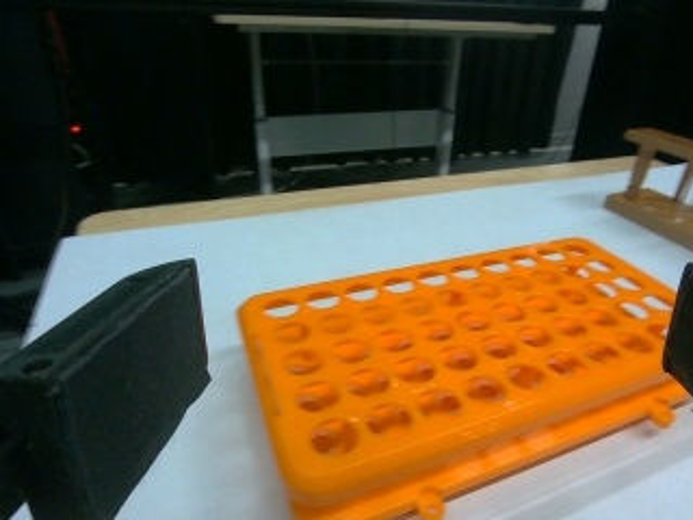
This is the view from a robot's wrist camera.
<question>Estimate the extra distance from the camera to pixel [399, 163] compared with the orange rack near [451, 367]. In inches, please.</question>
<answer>86.6 inches</answer>
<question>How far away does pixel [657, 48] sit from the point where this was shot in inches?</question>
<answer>47.5 inches</answer>
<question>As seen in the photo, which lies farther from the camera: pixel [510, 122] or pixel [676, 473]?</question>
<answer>pixel [510, 122]</answer>
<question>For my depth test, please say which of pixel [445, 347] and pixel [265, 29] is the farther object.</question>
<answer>pixel [265, 29]</answer>
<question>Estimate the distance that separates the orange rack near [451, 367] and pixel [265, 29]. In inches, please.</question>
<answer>55.5 inches</answer>
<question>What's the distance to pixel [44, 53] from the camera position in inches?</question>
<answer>46.7 inches</answer>
